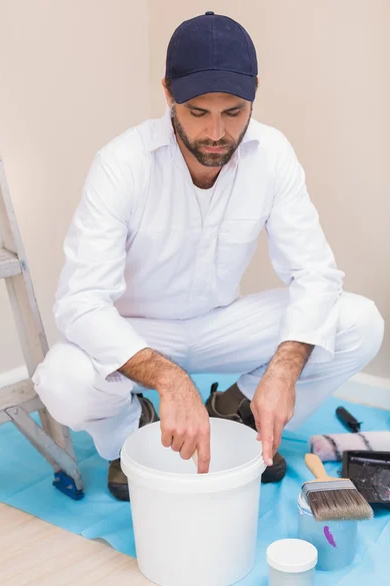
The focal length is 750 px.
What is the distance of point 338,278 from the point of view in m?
1.70

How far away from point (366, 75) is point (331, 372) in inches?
33.0

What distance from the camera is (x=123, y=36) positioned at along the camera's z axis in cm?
244

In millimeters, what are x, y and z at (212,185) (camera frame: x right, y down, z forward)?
(40, -243, 1689)

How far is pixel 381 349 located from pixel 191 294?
0.74 m

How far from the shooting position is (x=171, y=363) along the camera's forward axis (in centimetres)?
142

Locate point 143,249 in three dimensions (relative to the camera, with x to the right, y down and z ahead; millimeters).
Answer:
(-117, -98, 1693)

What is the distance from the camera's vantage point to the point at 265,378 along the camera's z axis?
144 cm

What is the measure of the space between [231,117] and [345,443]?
0.84m

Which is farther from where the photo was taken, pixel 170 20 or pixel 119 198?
pixel 170 20

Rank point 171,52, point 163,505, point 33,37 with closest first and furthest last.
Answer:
point 163,505 < point 171,52 < point 33,37

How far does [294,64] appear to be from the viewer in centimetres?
218

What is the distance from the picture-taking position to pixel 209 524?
51.4 inches

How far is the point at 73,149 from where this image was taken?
232 cm

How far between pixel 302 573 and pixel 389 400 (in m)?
1.04

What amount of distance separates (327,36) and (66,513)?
1440 mm

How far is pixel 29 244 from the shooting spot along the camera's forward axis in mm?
2258

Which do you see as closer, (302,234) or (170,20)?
(302,234)

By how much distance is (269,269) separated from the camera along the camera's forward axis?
95.1 inches

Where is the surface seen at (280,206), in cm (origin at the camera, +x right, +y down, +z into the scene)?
(20, -20, 172)

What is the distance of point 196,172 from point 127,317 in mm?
400

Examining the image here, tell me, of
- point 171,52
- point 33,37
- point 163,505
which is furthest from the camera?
point 33,37

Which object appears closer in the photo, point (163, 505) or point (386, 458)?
point (163, 505)
